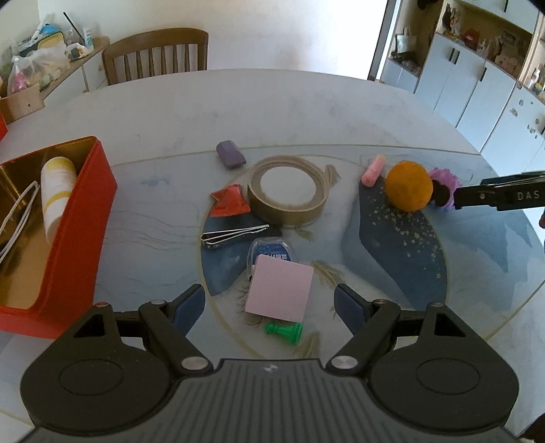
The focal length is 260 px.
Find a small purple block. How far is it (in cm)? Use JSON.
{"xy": [231, 154], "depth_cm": 26.6}
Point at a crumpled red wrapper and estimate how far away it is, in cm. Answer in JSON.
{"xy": [230, 202], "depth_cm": 21.2}
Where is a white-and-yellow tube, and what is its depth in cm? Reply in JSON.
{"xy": [56, 191], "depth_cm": 16.5}
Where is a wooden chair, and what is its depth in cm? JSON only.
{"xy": [156, 40], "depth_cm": 74.2}
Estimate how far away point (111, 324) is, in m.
0.071
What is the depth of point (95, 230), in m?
0.186
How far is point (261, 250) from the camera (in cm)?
19.4
